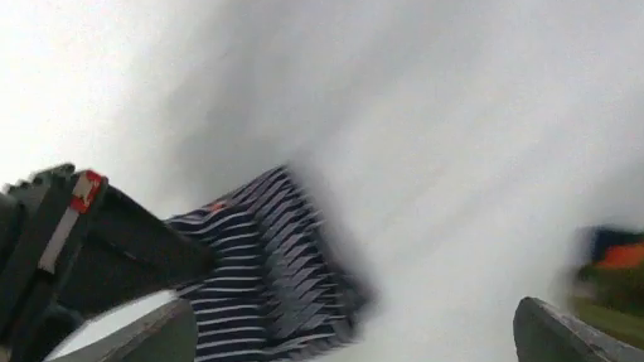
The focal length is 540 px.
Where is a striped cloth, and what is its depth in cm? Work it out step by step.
Location: (280, 302)
Endpoints: (217, 202), (292, 361)
Size in the image = √((292 - 217)² + (361 - 202)²) = 176 px
Actual size ≈ 10.8 cm
Distance from the camera = focal length × actual size / size in the image = 540 × 10.8 / 176 = 33.1 cm
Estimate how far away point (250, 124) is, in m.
0.339
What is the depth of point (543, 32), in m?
0.307
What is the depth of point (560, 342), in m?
0.116
